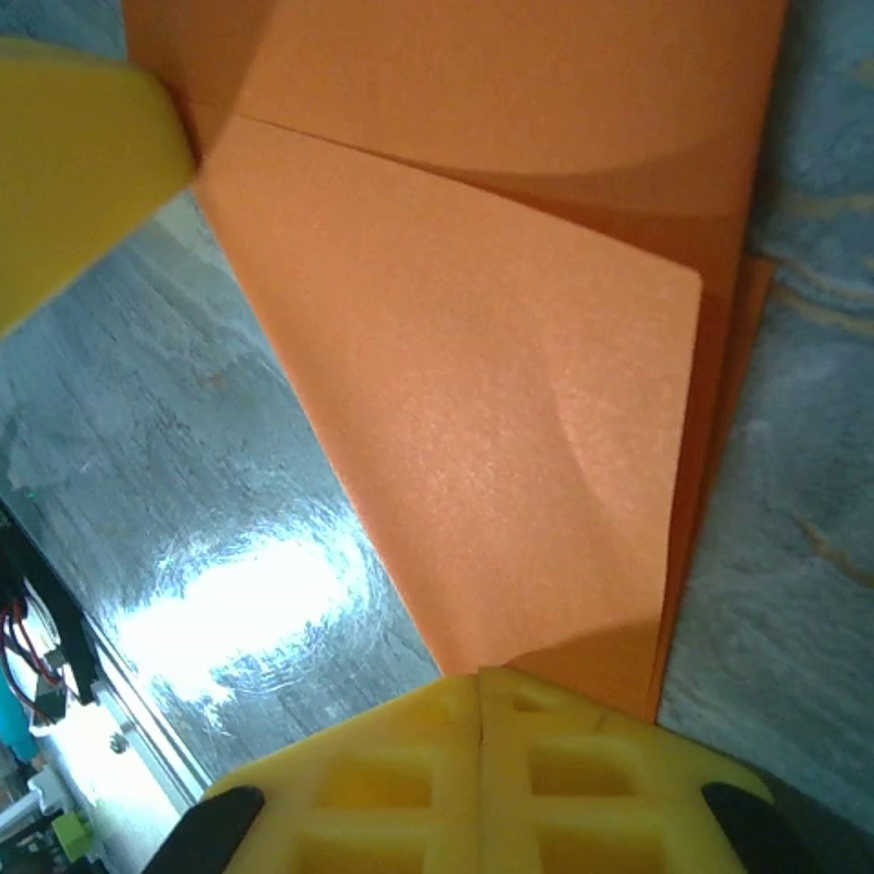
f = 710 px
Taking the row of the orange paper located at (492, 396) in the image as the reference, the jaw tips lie below it.
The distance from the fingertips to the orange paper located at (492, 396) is 4.5cm.
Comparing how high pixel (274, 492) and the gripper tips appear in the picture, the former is higher.
